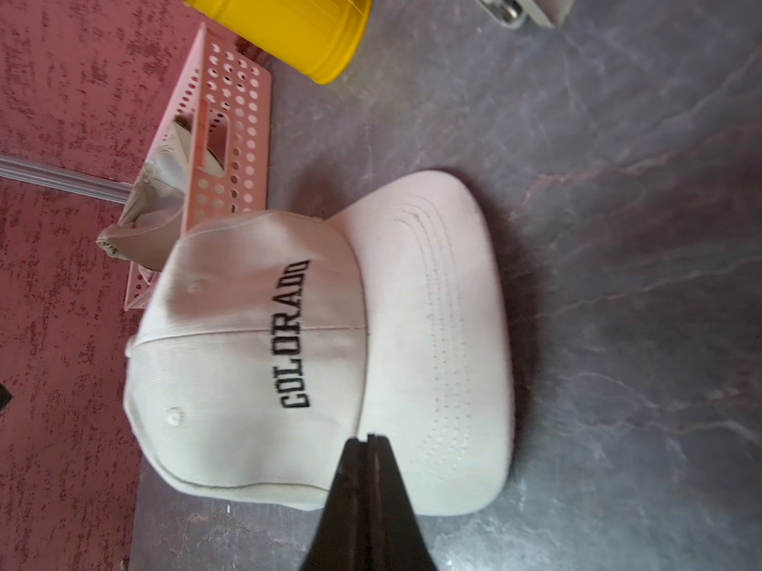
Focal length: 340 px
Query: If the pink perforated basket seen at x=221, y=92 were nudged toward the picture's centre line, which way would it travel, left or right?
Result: right
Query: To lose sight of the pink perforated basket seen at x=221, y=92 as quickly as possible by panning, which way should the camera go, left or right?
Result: right
